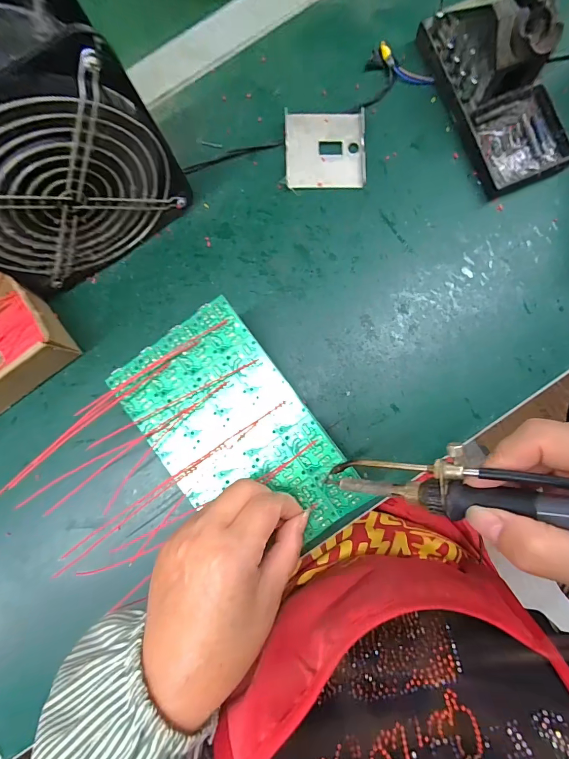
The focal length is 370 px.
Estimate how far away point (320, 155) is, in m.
0.321
